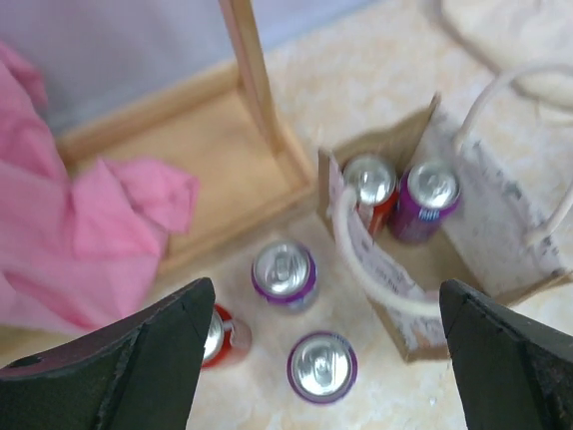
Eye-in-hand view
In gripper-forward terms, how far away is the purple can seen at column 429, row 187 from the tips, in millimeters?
216mm
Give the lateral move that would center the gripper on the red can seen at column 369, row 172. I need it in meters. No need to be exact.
right 0.04m
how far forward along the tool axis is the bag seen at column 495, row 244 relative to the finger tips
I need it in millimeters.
185mm
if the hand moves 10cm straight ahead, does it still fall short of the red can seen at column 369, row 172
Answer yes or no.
yes
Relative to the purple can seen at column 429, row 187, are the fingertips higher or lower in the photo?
lower
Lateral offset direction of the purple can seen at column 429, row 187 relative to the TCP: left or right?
right
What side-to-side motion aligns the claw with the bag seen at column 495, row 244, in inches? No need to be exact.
right 7in
